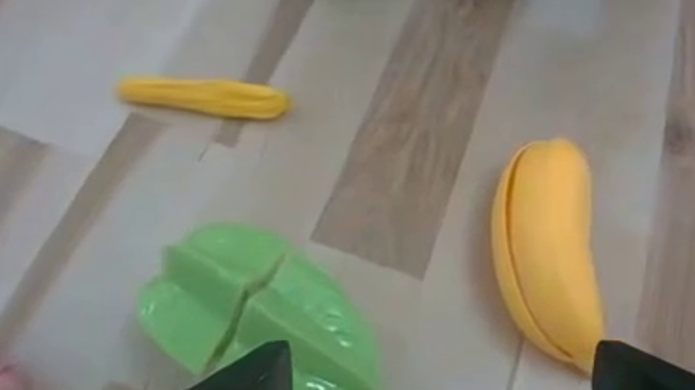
### Longest visible extent of the yellow banana at <543, 197>? I need it in centimeters. Digits only.
8.3

### Would the yellow banana at <543, 197> make it through a 1.6 centimeters-wide passage? (yes/no)
no

